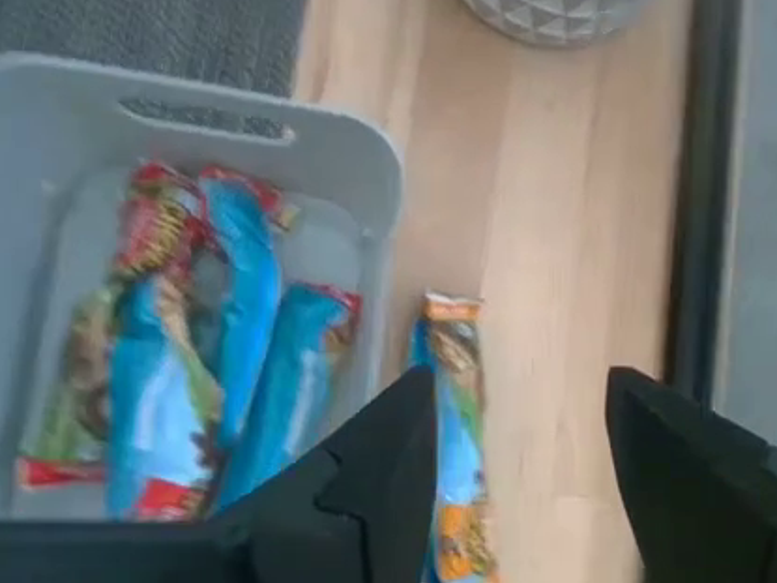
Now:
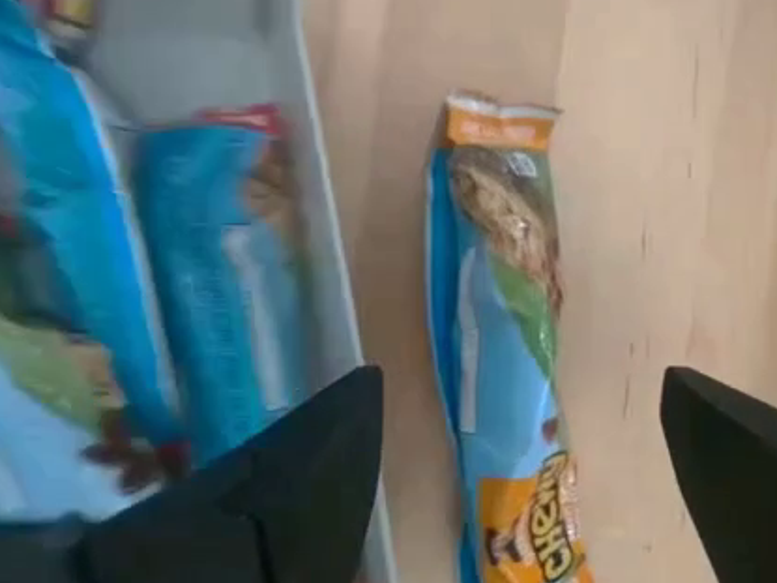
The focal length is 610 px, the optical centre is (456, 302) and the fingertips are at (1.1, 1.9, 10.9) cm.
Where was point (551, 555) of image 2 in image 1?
[477, 557]
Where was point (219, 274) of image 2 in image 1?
[294, 373]
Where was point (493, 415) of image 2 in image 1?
[448, 466]
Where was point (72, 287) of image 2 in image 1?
[223, 356]
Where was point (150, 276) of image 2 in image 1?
[263, 363]
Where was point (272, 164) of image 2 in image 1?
[345, 327]
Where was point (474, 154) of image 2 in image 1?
[439, 325]
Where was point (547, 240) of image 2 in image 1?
[477, 372]
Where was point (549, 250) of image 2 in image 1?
[478, 377]
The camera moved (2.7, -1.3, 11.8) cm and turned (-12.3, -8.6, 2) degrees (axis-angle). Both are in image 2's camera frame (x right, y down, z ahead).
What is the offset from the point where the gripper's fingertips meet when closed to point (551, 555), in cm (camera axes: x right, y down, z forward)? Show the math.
Match in image 1: (477, 557)
Lens distortion: small
Corrected for the turn = (477, 557) rotated by (12.3, 8.6, -2) degrees = (572, 414)
Parallax in y = 414 − 555 = -141 px
Pixels from centre = 414 − 302 = 112 px
Depth = (focal length × move down − pixels from centre × move ahead) ÷ parallax = (610 × (-1.3) − 112 × 11.8) ÷ (-141) = (-793 − 1321.6) ÷ (-141) = -2114.6 ÷ (-141) = 15.0 cm
Right of the camera = (x − centre x) × depth ÷ focal length = (551 − 456) × 15.0 ÷ 610 = 2.3 cm
Down from the camera = (y − centre y) × depth ÷ focal length = (555 − 302) × 15.0 ÷ 610 = 6.2 cm
From the fingertips = (right, down, depth) − fingertips = (2.3, 6.2, 15.0) − (1.1, 1.9, 10.9) = (1.2, 4.3, 4.1) cm
Between the fingers? no
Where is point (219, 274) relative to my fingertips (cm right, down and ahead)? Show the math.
Match in image 1: (294, 373)
Lens distortion: small
Corrected for the turn = (294, 373) rotated by (12.3, 8.6, -2) degrees = (390, 245)
Parallax in x = 390 − 219 = 171 px
Pixels from centre = 390 − 456 = -66 px
Depth = (focal length × move right − pixels from centre × move ahead) ÷ parallax = (610 × 2.7 − (-66) × 11.8) ÷ 171 = (1647 − (-778.8)) ÷ 171 = 2425.8 ÷ 171 = 14.2 cm
Right of the camera = (x − centre x) × depth ÷ focal length = (219 − 456) × 14.2 ÷ 610 = -5.5 cm
Down from the camera = (y − centre y) × depth ÷ focal length = (274 − 302) × 14.2 ÷ 610 = -0.7 cm
From the fingertips = (right, down, depth) − fingertips = (-5.5, -0.7, 14.2) − (1.1, 1.9, 10.9) = (-6.6, -2.6, 3.3) cm
Between the fingers? no
